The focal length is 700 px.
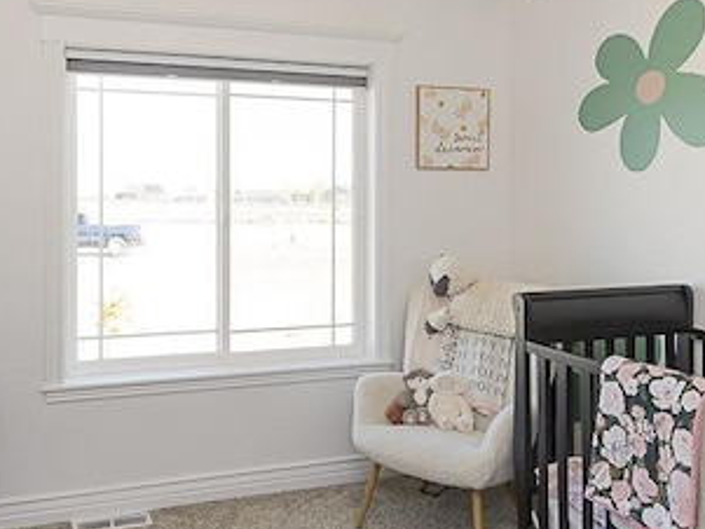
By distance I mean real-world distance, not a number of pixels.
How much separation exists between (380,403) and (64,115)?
5.51 ft

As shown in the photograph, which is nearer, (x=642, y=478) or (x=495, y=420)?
(x=642, y=478)

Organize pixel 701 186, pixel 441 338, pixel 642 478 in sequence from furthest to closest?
pixel 441 338 → pixel 701 186 → pixel 642 478

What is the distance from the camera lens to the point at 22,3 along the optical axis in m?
2.45

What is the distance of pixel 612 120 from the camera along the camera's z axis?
2.87 metres

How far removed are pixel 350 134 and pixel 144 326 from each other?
4.09 feet

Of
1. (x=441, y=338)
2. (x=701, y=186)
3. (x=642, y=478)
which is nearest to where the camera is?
(x=642, y=478)

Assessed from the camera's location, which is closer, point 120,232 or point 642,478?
point 642,478

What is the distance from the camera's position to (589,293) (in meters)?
2.43

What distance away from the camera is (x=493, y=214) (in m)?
3.41

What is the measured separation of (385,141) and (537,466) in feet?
4.85

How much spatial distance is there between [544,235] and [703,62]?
994 millimetres

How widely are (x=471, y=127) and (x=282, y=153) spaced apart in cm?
92

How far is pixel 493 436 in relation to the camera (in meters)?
2.51

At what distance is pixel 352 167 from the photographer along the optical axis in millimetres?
3183

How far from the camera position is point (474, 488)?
2.49 m

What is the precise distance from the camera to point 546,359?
2.24m

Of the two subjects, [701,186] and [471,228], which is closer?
[701,186]

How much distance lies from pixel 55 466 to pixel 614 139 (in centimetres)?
254

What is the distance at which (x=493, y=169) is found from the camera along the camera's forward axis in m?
3.40

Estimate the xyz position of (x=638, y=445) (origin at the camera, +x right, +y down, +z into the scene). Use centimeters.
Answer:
(69, 44, 187)

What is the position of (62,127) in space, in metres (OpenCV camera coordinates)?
(-1.13, -0.54, 2.58)

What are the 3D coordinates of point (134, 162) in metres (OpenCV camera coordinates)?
(-0.91, -0.43, 2.80)
